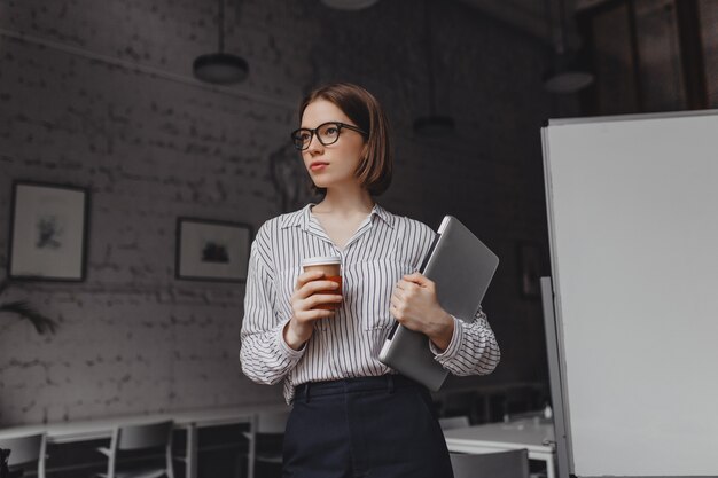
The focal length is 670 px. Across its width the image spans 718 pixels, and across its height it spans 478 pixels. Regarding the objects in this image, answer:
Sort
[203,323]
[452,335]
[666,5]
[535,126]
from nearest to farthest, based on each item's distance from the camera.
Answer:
1. [452,335]
2. [666,5]
3. [203,323]
4. [535,126]

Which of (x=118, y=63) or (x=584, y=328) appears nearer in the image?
(x=584, y=328)

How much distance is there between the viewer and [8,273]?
470cm

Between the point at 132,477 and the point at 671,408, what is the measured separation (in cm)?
321

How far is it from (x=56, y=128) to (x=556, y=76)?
4034 mm

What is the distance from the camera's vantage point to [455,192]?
8.11 metres

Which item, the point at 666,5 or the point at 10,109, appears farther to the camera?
the point at 10,109

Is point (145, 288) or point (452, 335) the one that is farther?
point (145, 288)

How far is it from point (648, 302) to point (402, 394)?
1209 mm

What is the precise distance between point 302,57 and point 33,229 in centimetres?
312

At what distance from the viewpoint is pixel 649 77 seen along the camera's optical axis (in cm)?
351

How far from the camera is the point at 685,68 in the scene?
3197mm

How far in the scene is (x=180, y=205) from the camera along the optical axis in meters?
5.65

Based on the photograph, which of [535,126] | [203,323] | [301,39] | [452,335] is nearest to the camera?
[452,335]

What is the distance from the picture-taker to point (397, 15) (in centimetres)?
768

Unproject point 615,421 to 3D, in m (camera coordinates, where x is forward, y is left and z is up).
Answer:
(2.03, -0.78, -0.55)

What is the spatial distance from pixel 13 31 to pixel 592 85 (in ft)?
13.5

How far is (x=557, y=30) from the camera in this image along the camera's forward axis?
27.2ft

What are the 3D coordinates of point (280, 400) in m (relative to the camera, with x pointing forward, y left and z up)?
(6.05, 0.71, -1.46)

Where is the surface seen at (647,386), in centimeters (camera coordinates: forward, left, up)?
(201, -87, -45)

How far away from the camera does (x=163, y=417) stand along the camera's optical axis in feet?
16.1

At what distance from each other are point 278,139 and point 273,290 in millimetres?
5283

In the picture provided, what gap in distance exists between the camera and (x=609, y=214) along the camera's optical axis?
211 cm
